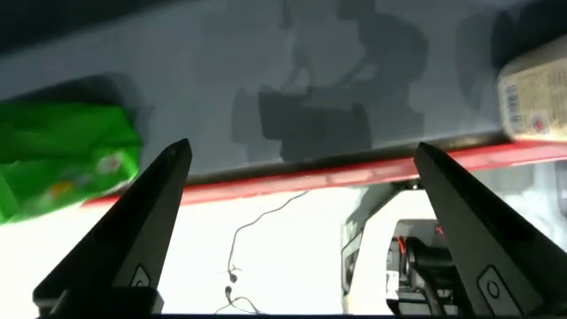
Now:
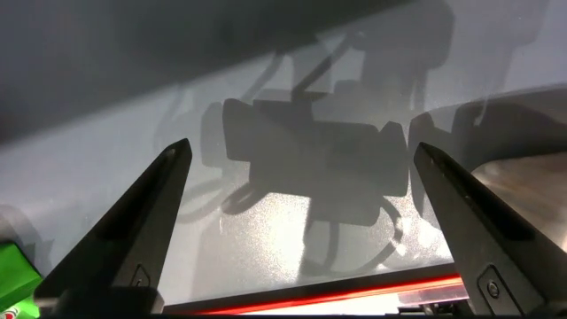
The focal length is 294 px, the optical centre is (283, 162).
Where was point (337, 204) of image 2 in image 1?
[415, 78]
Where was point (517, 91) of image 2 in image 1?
out of view
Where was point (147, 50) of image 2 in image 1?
out of view
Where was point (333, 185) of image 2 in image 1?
[414, 61]
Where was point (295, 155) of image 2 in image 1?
[384, 34]
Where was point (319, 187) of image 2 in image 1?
[401, 63]
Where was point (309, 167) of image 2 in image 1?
[395, 46]
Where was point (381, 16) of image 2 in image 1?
out of view
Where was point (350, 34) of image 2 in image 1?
out of view
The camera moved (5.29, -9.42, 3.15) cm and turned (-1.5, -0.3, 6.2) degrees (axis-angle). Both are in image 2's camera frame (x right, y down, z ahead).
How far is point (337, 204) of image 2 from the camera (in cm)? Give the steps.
Same point in image 1: (415, 78)
Lens distortion: small
Without the rotation = (415, 78) rotated by (1.5, 0.3, -6.2) degrees = (408, 55)
Shift in y = 55 - 204 = -149 px
Pixels from centre = 55 - 162 = -107 px
Depth = (focal length * move down - pixels from centre * move ahead) / shift = (294 * (-9.42) - (-107) * 3.15) / (-149) = (-2769.48 - (-337.05)) / (-149) = -2432.43 / (-149) = 16.3 cm
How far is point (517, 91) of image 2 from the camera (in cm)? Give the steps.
Same point in image 1: out of view, so can't triangulate
Depth by eye ~ 14.0 cm
